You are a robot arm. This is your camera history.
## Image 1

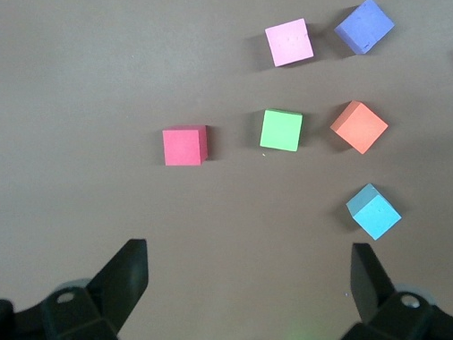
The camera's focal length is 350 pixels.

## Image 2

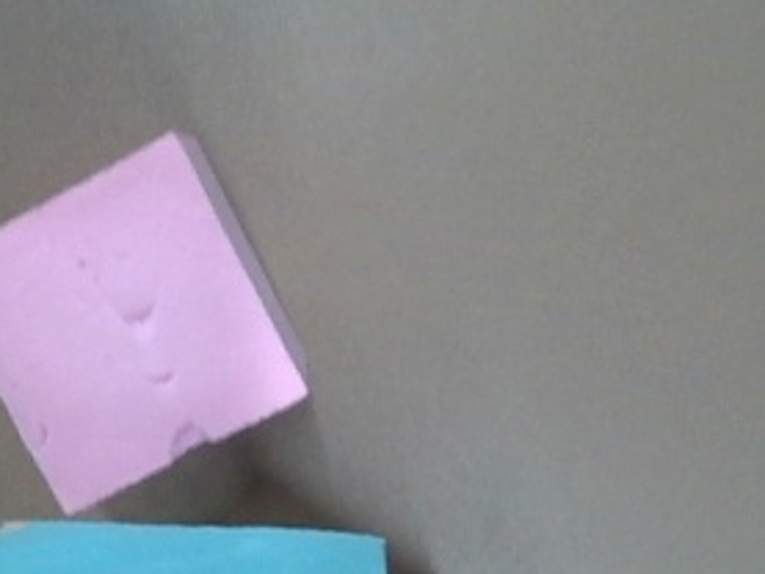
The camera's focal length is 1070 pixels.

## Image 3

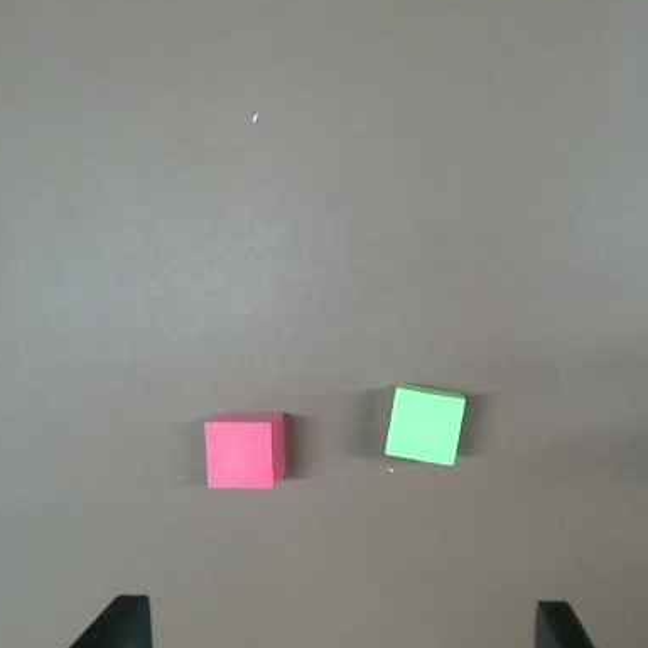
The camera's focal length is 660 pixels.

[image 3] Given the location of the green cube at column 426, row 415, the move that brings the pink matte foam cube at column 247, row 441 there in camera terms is 15.5 cm to the right, 2.3 cm up and 1.0 cm back.
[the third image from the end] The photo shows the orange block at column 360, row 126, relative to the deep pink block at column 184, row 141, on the right.
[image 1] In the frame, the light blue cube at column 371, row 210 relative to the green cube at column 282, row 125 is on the right.
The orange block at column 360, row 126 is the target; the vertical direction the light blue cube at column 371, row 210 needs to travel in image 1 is up.
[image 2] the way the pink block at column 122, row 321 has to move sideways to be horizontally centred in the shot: right.
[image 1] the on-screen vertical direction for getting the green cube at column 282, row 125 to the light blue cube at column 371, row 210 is down
